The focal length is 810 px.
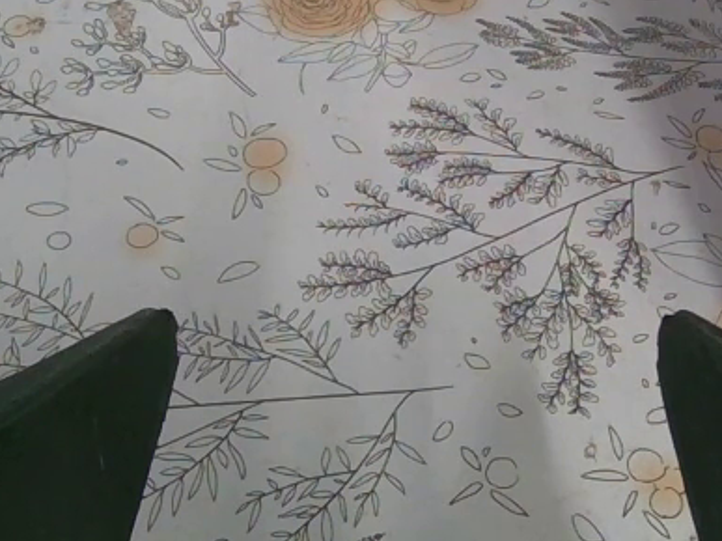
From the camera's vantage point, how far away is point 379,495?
19.8cm

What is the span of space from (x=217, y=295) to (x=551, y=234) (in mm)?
95

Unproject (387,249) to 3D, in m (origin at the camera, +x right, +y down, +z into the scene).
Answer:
(0.008, -0.006, 0.226)

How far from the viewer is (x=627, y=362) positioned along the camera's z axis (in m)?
0.211

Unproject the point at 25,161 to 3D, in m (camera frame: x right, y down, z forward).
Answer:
(-0.097, -0.032, 0.240)

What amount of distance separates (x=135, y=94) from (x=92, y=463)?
0.514 feet

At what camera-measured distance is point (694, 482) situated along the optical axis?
13.0cm

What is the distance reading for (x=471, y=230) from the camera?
22.9 centimetres

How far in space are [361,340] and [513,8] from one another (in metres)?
0.129

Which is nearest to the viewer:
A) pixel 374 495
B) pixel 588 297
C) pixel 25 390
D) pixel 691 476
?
pixel 25 390

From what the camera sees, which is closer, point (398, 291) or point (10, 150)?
point (398, 291)

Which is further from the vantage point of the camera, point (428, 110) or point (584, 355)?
point (428, 110)

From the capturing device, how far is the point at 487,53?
0.257 m

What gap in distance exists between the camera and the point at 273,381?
0.211 metres

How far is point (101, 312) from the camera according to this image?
0.219 m

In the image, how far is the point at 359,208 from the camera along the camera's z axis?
232 millimetres

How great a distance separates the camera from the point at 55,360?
12.1cm

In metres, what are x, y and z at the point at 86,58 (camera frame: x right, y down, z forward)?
(-0.085, -0.067, 0.256)

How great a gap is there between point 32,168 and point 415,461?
13.7 cm

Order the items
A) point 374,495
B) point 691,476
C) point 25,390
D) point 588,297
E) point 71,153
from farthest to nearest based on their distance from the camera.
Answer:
point 71,153, point 588,297, point 374,495, point 691,476, point 25,390

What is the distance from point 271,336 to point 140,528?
0.180 ft

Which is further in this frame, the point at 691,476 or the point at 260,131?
the point at 260,131

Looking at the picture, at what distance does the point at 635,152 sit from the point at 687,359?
0.404ft
